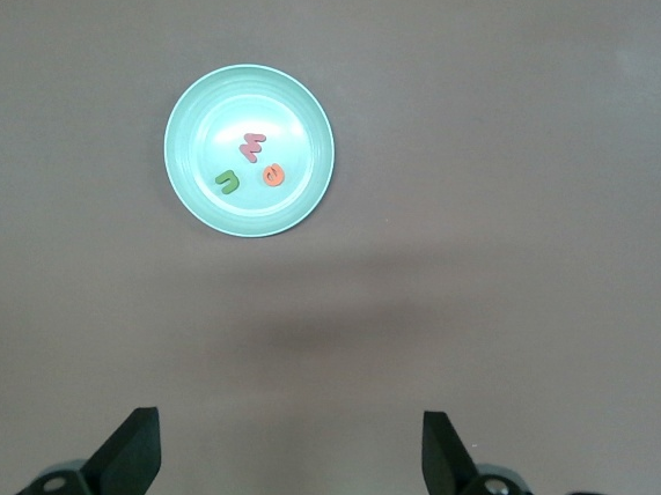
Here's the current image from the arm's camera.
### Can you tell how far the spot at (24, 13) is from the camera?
51.2 cm.

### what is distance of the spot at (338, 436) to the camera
61.7 cm.

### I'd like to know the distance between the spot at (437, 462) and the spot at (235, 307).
47.8 cm.

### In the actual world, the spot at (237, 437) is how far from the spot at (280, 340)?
15.4 cm.

